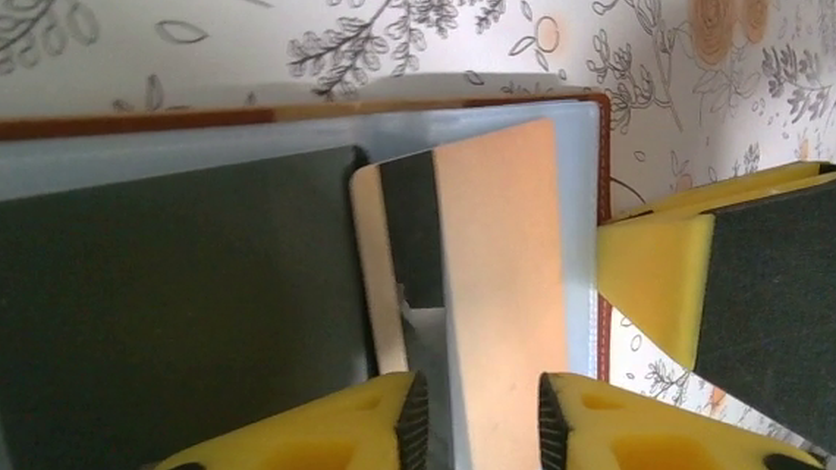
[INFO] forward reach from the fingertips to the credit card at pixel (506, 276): 1.5 inches
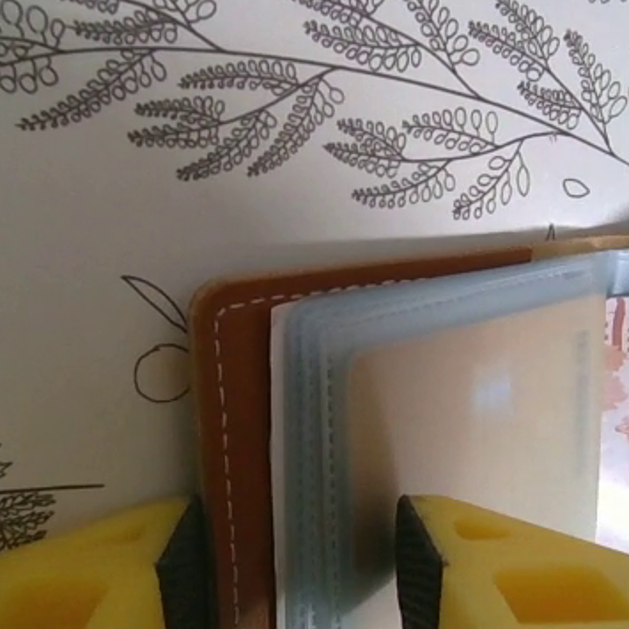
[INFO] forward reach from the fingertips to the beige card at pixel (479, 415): 0.6 inches
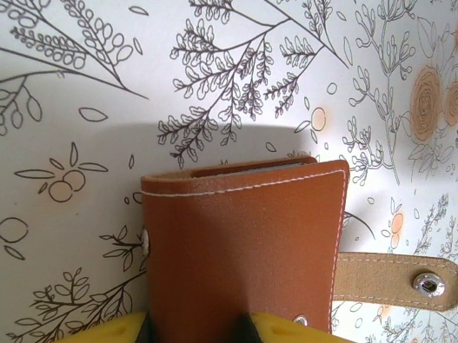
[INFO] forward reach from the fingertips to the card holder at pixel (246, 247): 0.2 inches
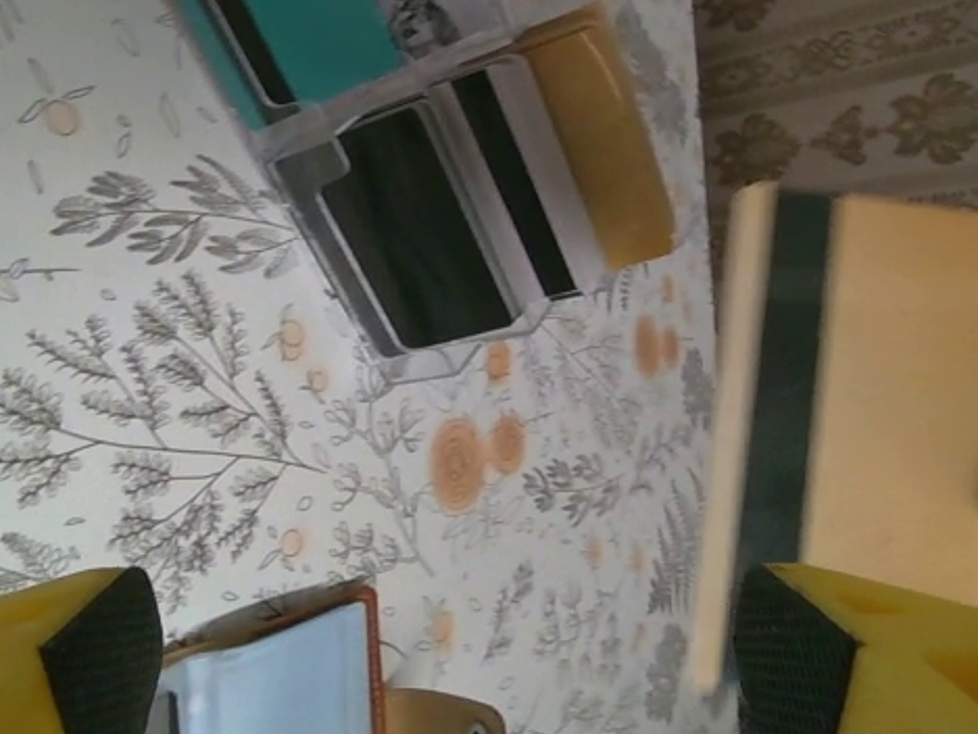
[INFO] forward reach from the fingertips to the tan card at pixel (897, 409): 1.9 inches
